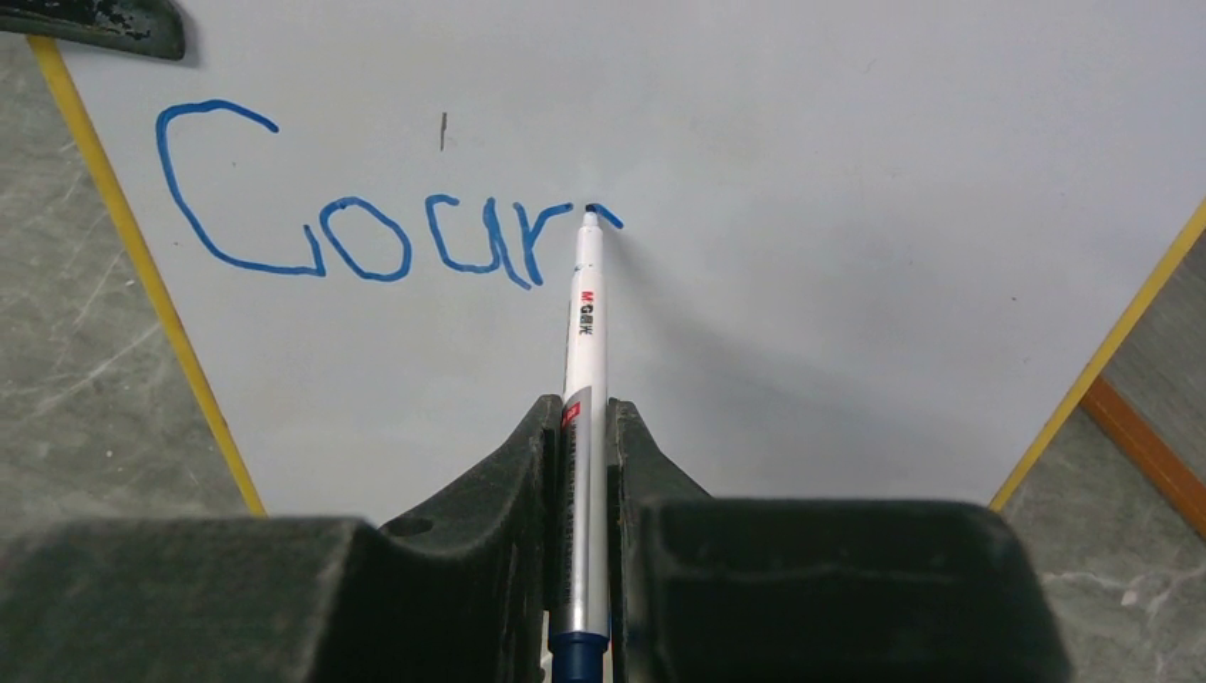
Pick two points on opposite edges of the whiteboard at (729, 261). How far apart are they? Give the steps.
Real span ≈ 34.0 cm
Opposite edges: (154, 261), (1156, 261)
Span in pixels = 1156 - 154 = 1002 px
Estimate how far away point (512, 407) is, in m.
0.245
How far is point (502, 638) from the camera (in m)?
0.071
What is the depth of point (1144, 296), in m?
0.220
